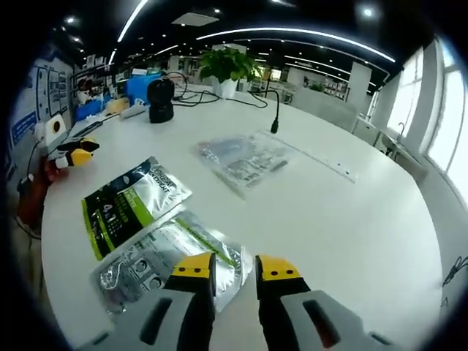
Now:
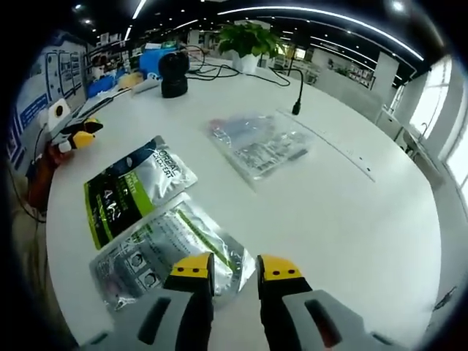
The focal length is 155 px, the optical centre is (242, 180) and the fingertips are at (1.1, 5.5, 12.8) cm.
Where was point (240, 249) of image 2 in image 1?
[238, 247]
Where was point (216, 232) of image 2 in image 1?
[215, 235]
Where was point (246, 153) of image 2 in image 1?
[233, 169]
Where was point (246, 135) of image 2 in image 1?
[231, 153]
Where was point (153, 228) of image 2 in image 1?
[156, 236]
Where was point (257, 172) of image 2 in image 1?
[244, 182]
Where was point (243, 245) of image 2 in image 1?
[240, 243]
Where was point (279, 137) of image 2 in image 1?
[261, 153]
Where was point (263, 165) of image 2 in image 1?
[249, 176]
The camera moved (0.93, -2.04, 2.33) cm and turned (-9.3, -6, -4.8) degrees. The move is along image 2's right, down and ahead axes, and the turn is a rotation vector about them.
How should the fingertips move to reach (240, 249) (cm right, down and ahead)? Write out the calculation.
Match in image 1: (238, 247)
Lens distortion: small
Corrected for the turn = (238, 247) rotated by (9.3, 6, 4.8) degrees = (250, 219)
Disparity in y = 219 - 249 = -30 px
Pixels from centre = 219 - 180 = 39 px
Depth = (focal length × move down - pixels from centre × move ahead) / disparity = (155 × (-2.04) - 39 × 2.33) / (-30) = (-316.2 - 90.87) / (-30) = -407.07 / (-30) = 13.6 cm
Right of the camera ≈ -0.2 cm
Down from the camera ≈ 6.5 cm
From the fingertips = (right, down, depth) - fingertips = (-0.2, 6.5, 13.6) - (1.1, 5.5, 12.8) = (-1.3, 1.0, 0.8) cm
Is that point where the fingertips would close? maybe
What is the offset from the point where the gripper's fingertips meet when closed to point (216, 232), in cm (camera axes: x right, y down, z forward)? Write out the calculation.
Match in image 1: (215, 235)
Lens distortion: small
Corrected for the turn = (215, 235) rotated by (9.3, 6, 4.8) degrees = (229, 206)
Disparity in y = 206 - 232 = -26 px
Pixels from centre = 206 - 180 = 26 px
Depth = (focal length × move down - pixels from centre × move ahead) / disparity = (155 × (-2.04) - 26 × 2.33) / (-26) = (-316.2 - 60.58) / (-26) = -376.78 / (-26) = 14.5 cm
Right of the camera ≈ -2.5 cm
Down from the camera ≈ 5.1 cm
From the fingertips = (right, down, depth) - fingertips = (-2.5, 5.1, 14.5) - (1.1, 5.5, 12.8) = (-3.6, -0.4, 1.7) cm
Is that point where the fingertips would close? no
